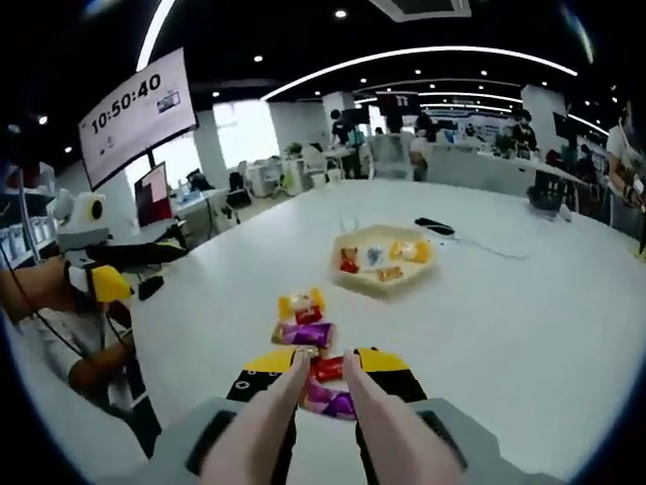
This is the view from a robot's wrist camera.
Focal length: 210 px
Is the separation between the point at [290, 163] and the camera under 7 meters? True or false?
true

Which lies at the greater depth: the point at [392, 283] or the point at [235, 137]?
the point at [235, 137]

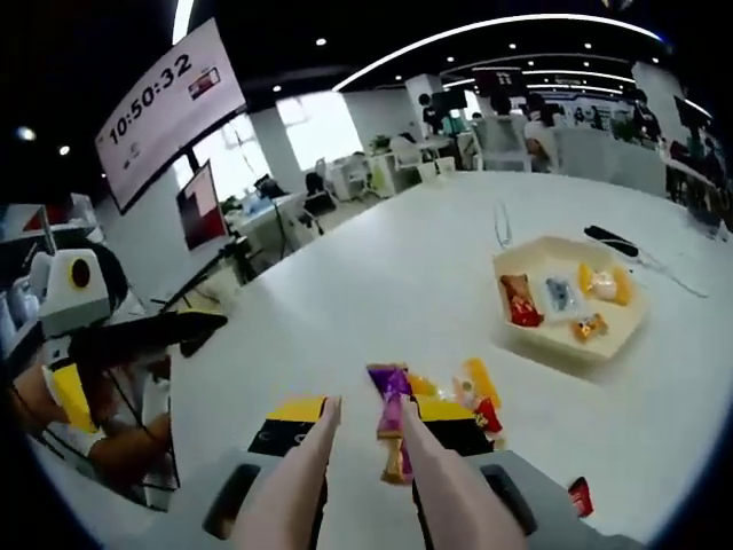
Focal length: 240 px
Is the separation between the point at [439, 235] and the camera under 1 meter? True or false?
true

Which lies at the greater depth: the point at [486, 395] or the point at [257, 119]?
the point at [257, 119]

